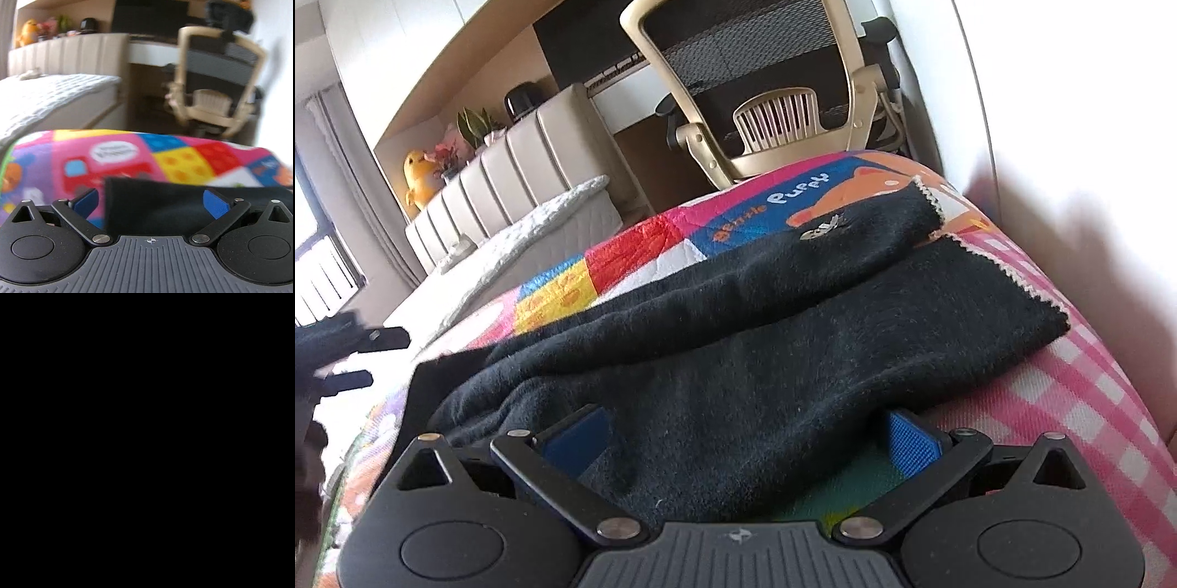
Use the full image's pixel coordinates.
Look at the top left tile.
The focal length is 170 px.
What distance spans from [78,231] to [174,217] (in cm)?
16.3

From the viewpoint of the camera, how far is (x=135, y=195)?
0.218m

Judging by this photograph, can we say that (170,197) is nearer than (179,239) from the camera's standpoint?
No

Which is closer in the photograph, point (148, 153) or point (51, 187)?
point (51, 187)

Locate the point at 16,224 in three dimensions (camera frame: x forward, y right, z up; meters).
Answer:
(0.057, -0.063, -0.037)

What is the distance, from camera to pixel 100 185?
254mm

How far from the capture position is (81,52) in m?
1.056

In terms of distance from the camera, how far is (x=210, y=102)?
0.840 meters

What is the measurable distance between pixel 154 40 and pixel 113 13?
0.494 metres

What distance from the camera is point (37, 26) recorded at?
1.119 metres

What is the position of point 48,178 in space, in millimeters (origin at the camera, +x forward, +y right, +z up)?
(243, -162, -52)

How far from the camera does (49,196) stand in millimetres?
217

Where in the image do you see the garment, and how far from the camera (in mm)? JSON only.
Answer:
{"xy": [154, 202], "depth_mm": 224}

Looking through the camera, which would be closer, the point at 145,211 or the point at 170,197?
the point at 145,211

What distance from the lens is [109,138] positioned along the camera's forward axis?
0.358 metres

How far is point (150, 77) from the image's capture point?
1.530 meters

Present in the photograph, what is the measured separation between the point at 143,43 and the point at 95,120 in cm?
64.3

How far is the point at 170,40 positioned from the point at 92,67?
0.703 meters
